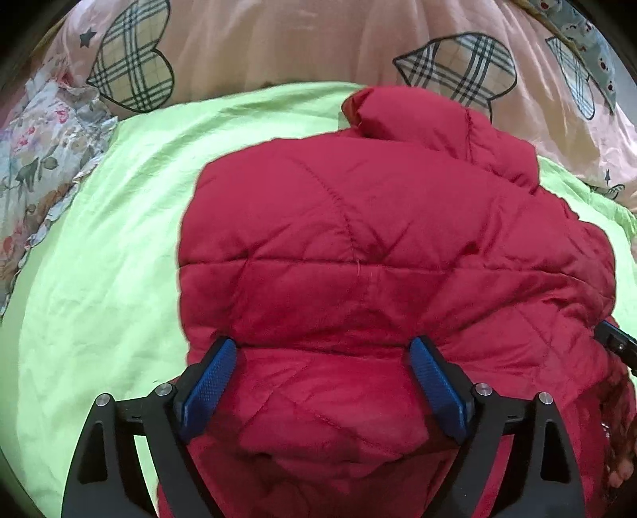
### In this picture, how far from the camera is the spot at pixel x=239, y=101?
9.8 in.

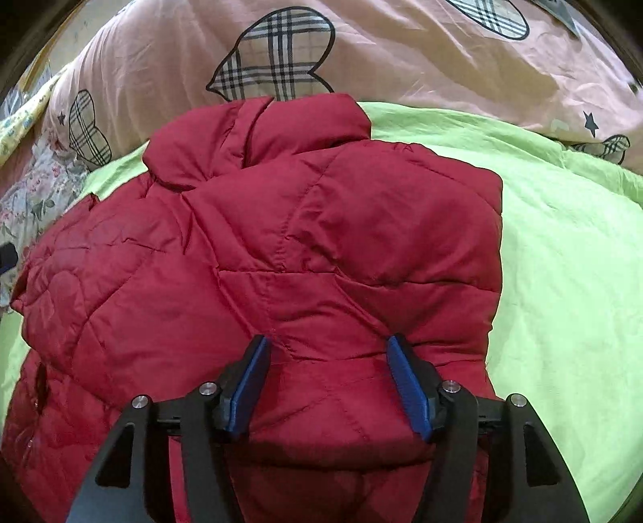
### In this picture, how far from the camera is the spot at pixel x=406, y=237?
4.1 in.

